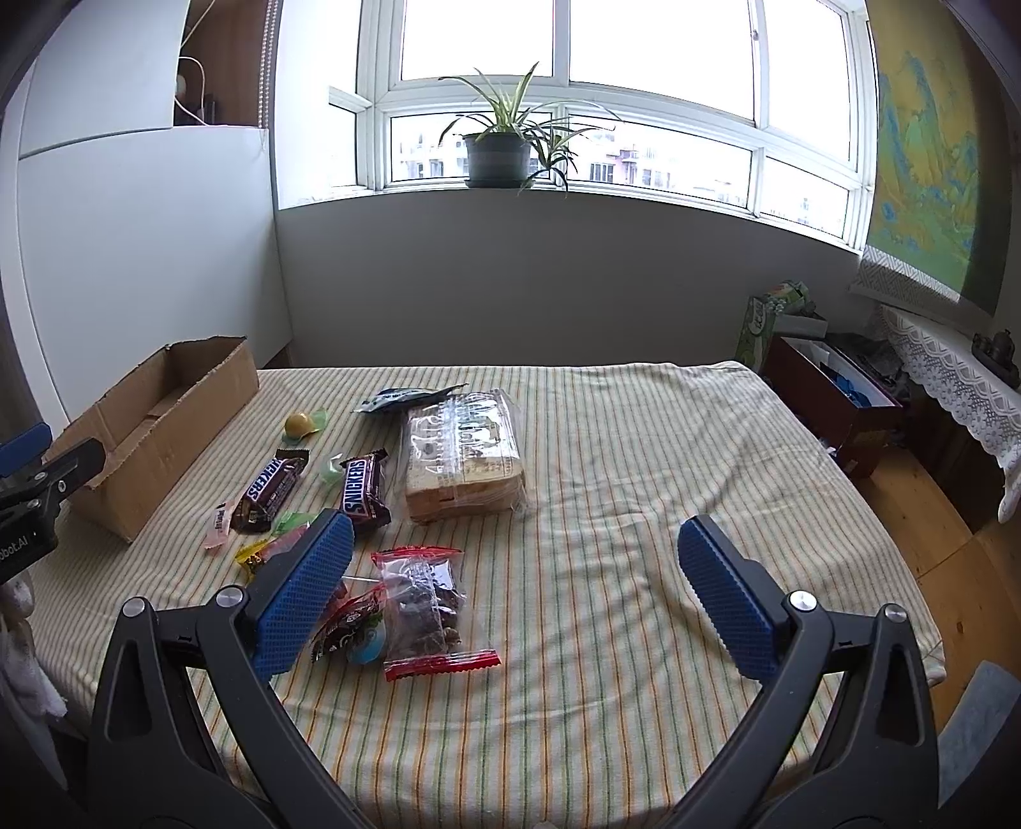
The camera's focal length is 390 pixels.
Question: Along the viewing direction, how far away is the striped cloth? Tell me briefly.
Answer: The camera is 14.8cm from the striped cloth.

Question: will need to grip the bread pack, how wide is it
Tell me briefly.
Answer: Approximately 7.5cm.

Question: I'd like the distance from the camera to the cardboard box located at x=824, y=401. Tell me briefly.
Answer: About 56.7cm from the camera.

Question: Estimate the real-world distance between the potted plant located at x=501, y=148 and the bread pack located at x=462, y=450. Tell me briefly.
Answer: It's about 66.3cm.

